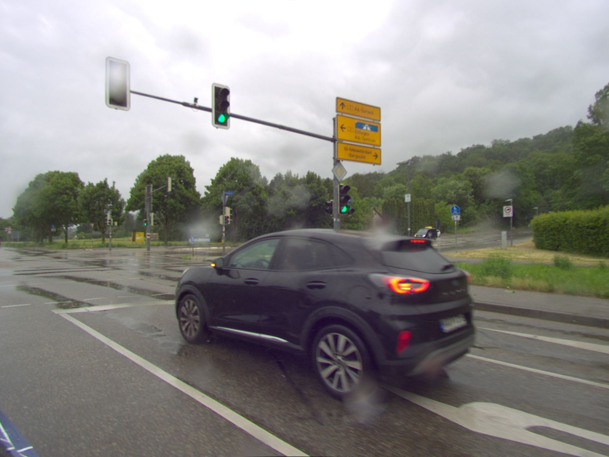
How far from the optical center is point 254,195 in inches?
1951

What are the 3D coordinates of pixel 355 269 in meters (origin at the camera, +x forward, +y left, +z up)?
(3.43, -0.46, -0.36)

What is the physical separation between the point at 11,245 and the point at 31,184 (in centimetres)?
1157

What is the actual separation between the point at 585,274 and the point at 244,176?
4241 centimetres

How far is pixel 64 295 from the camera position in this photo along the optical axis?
366 inches

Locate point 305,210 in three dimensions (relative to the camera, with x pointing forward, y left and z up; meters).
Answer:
(55.17, -0.20, 2.49)

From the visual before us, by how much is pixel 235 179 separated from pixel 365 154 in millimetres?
34924

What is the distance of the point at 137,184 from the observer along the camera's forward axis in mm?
48582

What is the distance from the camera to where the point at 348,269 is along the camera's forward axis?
3.53 meters

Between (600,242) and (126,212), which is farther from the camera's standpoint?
(126,212)

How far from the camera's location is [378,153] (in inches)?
630

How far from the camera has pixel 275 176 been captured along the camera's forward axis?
70848mm

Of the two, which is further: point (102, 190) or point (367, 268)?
point (102, 190)

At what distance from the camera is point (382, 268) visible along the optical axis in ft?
10.3

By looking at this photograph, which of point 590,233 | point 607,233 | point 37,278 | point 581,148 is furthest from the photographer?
point 581,148

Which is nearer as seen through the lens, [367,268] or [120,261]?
[367,268]

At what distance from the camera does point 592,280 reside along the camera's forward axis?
356 inches

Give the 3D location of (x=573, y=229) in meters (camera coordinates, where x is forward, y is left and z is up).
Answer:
(24.27, -16.90, -0.03)

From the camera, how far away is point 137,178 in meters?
49.4

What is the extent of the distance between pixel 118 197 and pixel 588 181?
85.0 meters

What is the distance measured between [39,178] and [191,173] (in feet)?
100

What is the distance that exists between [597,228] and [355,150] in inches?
631

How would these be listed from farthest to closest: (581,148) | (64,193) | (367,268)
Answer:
1. (581,148)
2. (64,193)
3. (367,268)
